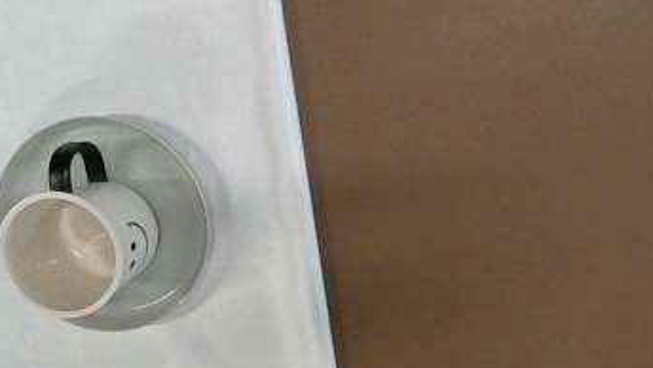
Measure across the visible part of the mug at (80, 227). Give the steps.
Actual span: about 11.0 cm
Opposite edges: (16, 285), (126, 186)
Apparent span = sqrt((126 - 16)^2 + (285 - 186)^2) = 148 px
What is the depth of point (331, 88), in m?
0.593
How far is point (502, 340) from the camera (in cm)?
62.3
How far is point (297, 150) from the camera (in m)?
0.603
